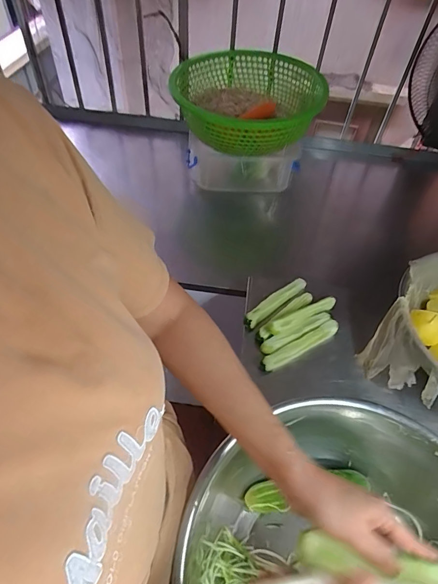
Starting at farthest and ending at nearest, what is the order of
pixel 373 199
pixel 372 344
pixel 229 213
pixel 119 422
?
pixel 373 199, pixel 229 213, pixel 372 344, pixel 119 422

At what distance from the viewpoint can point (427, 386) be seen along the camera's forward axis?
606 mm

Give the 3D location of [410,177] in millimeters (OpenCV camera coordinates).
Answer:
(670, -399, 1285)

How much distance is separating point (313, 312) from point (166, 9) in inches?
37.85

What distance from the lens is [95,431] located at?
214mm

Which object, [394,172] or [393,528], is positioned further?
[394,172]

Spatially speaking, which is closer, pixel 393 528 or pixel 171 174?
pixel 393 528

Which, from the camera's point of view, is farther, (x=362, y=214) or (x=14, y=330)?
(x=362, y=214)

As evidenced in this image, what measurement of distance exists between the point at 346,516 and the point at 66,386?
0.276 m

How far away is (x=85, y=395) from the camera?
206mm

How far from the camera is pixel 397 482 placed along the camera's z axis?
0.501m

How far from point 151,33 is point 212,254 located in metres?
0.697

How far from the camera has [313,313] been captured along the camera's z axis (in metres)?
0.742

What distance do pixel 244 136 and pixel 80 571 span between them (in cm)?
92.0

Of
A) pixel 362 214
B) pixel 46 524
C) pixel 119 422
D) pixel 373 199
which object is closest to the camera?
pixel 46 524

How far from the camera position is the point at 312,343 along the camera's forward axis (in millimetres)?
711

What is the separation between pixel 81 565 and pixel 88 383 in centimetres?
9.3

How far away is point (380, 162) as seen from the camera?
4.154ft

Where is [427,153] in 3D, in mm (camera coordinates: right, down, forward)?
(674, -450, 1191)

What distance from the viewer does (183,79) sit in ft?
3.893

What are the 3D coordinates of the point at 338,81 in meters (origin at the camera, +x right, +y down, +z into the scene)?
(0.757, -1.329, 2.327)

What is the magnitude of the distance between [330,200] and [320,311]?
464 mm

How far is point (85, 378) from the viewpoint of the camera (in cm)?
20.7
